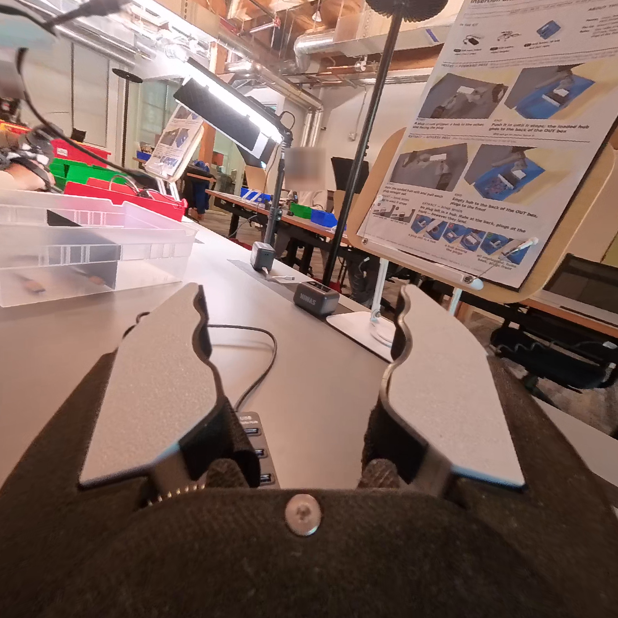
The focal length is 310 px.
Prompt: How much is the distance from the grey desk seen at (x=56, y=364) to the spot at (x=541, y=23)?
Response: 76.5 centimeters.

Prompt: Estimate depth: the grey desk seen at (x=56, y=364).
Response: 29.5 centimeters.

Prompt: How much distance separates the camera from the spot at (x=418, y=122)?
Response: 54.1 centimeters.

Prompt: In terms of depth, which comes first from the camera: the spot at (x=477, y=407) or the spot at (x=580, y=166)?
Response: The spot at (x=477, y=407).

Prompt: Is the spot at (x=541, y=23) at a shallower depth than the spot at (x=4, y=346)? Answer yes or no.
Response: No.

Prompt: Does the gap between the lens and the spot at (x=267, y=384) exceed 80 centimeters? Answer yes or no.
Response: No.

